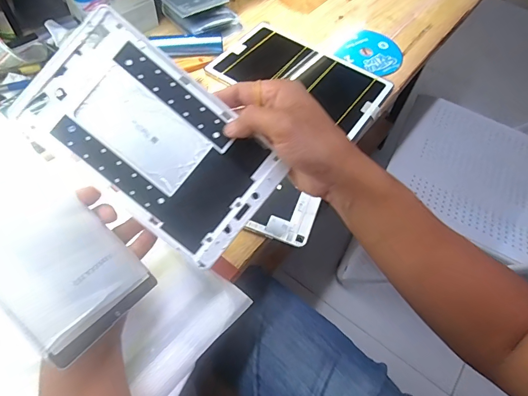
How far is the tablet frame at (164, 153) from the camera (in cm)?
32.0
